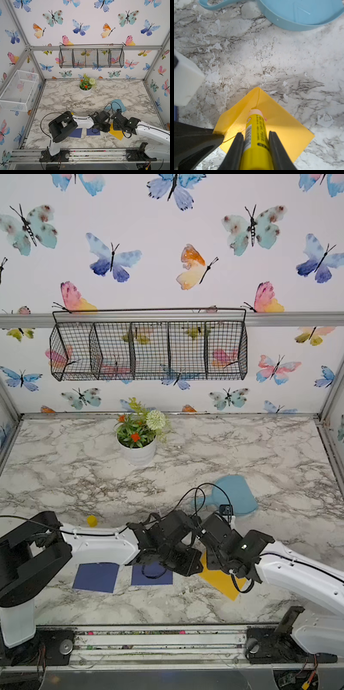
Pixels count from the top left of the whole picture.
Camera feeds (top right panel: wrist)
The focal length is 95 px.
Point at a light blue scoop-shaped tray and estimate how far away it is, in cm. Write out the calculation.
Position in the image: (301, 14)
Endpoints: (264, 15), (340, 15)
Apparent size = 340 - 264 = 76 px
True size ≈ 10.9 cm
Depth = focal length × true size / apparent size = 95 × 10.9 / 76 = 13.6 cm
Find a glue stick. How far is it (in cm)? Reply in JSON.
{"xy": [256, 129], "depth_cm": 8.2}
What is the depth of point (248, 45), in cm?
15.3
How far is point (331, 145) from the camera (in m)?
0.15
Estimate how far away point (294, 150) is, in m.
0.14
